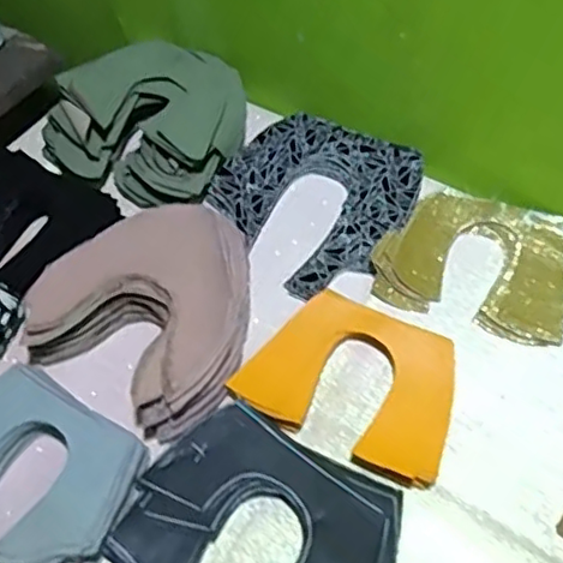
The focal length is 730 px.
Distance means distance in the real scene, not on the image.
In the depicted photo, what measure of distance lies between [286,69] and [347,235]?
20.3 cm

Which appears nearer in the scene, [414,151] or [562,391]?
[562,391]

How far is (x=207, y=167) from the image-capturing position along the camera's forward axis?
693 millimetres

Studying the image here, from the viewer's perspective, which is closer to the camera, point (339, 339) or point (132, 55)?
point (339, 339)

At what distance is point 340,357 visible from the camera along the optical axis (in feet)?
2.014

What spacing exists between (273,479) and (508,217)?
1.058 feet

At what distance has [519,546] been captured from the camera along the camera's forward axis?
1.731 feet

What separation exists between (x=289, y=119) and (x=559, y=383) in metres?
0.363

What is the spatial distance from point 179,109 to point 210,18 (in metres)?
0.126

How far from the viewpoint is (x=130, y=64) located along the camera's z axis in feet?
2.371

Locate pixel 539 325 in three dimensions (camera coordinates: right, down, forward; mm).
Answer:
(213, 36, 604)

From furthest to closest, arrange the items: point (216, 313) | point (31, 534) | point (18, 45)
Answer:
point (18, 45), point (216, 313), point (31, 534)

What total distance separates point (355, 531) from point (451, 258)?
266 mm

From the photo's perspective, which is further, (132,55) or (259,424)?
(132,55)

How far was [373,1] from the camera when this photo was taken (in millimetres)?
615

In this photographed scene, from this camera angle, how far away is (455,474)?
1.810 feet

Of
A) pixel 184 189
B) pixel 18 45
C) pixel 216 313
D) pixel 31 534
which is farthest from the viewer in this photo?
pixel 18 45

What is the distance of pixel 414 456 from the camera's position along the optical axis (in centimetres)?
54.8

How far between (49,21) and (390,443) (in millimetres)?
661

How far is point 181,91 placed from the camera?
728 millimetres

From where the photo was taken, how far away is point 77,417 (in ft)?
1.857

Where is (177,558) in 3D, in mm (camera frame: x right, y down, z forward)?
(-73, 194, 518)

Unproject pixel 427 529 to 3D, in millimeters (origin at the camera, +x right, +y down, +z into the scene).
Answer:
(104, 177, 528)
